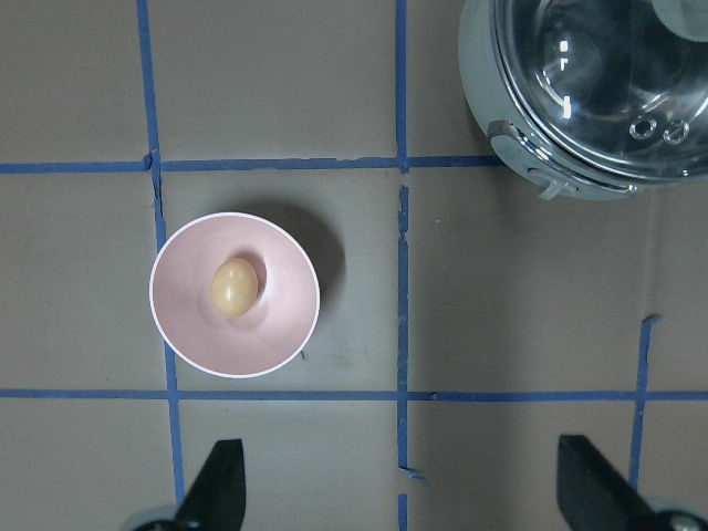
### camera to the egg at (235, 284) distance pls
472 millimetres.

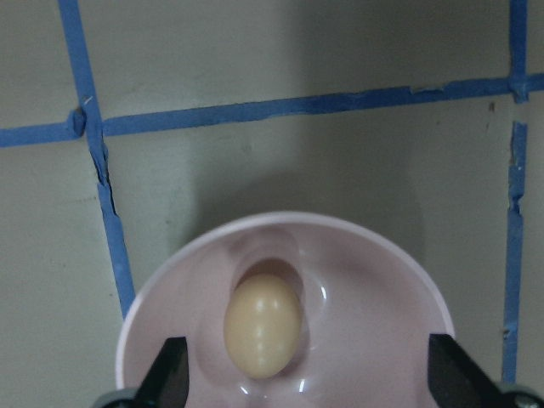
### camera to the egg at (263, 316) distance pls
202 millimetres.

